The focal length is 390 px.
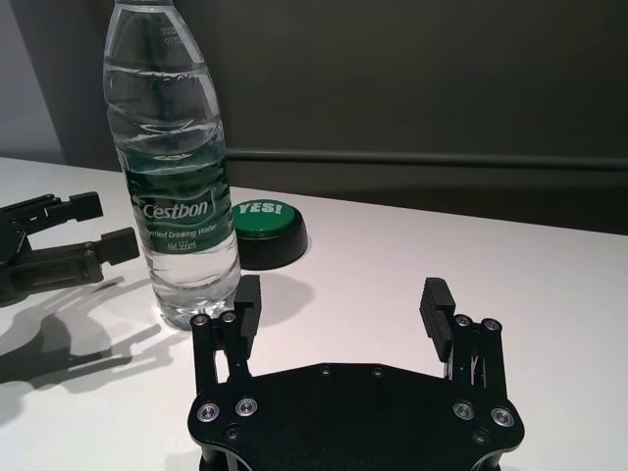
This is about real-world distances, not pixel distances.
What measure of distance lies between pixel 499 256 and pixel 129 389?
32.7 cm

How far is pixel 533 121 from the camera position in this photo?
0.756 meters

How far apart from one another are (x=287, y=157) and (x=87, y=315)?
1.786 ft

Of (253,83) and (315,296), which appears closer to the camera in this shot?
(315,296)

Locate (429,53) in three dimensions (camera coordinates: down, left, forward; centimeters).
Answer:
(-35.0, -21.2, 72.2)

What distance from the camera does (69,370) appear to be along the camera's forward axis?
256 millimetres

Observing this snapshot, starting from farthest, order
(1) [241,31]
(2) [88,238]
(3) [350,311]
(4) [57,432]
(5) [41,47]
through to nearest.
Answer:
(1) [241,31] → (5) [41,47] → (2) [88,238] → (3) [350,311] → (4) [57,432]

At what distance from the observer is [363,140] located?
2.753 feet

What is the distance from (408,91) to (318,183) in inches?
10.99

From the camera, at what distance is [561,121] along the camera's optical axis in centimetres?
74.6

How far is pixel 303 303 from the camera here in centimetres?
31.1

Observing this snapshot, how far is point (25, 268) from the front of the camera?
198mm

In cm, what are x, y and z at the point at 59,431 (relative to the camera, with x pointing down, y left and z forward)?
(11.0, 14.7, 21.9)

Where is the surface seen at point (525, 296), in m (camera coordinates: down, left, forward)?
(0.047, -0.172, 0.316)

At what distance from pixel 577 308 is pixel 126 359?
0.341 m

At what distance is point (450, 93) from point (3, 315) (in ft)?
2.510

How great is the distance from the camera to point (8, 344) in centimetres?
27.6

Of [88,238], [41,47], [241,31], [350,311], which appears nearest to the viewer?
[350,311]

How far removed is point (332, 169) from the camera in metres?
0.876

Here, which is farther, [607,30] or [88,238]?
[607,30]

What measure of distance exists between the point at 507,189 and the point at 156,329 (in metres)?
0.795

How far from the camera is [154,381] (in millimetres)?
248

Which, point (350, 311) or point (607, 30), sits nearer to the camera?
point (350, 311)
